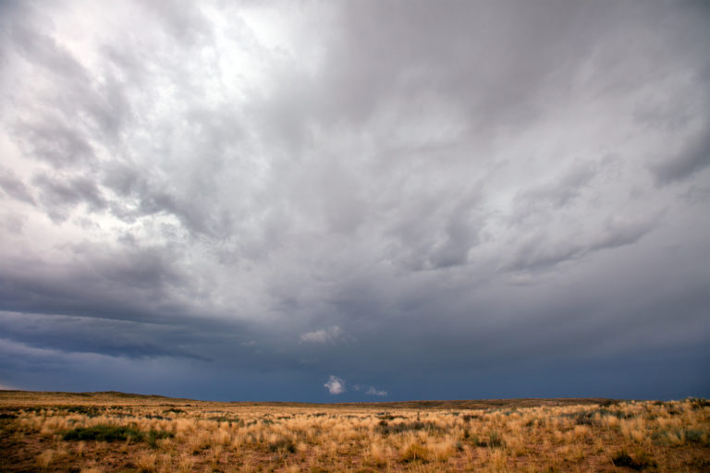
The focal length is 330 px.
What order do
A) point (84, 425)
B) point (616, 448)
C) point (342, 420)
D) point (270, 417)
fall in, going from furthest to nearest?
point (270, 417) > point (342, 420) > point (84, 425) > point (616, 448)

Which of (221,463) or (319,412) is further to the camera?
(319,412)

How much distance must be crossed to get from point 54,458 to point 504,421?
77.7ft

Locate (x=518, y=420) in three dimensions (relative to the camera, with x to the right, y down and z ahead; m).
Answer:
(10.31, 11.65, 20.62)

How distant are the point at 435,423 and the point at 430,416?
8.89 metres

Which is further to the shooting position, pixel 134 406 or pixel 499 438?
pixel 134 406

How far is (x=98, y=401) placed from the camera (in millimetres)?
65625

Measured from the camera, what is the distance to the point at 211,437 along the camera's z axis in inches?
711

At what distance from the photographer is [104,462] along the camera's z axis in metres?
13.3

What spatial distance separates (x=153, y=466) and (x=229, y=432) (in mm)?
8420

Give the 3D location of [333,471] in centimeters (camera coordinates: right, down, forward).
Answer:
(-83, 901, 1250)

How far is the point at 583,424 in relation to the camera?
1745 cm

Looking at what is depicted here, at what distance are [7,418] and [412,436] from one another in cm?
2671

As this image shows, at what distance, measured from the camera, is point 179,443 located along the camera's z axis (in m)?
16.8

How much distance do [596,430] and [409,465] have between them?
33.4 feet

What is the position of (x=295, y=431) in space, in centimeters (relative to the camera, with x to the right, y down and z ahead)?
(-379, 1242, 2075)

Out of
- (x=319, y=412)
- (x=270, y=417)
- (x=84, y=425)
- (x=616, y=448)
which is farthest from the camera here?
(x=319, y=412)

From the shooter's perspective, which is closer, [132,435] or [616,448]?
[616,448]

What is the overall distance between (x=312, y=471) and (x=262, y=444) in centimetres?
572

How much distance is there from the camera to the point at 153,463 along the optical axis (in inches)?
502

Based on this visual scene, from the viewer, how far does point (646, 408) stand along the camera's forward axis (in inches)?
804

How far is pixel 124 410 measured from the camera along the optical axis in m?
41.2

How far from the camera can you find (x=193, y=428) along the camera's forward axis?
21188mm
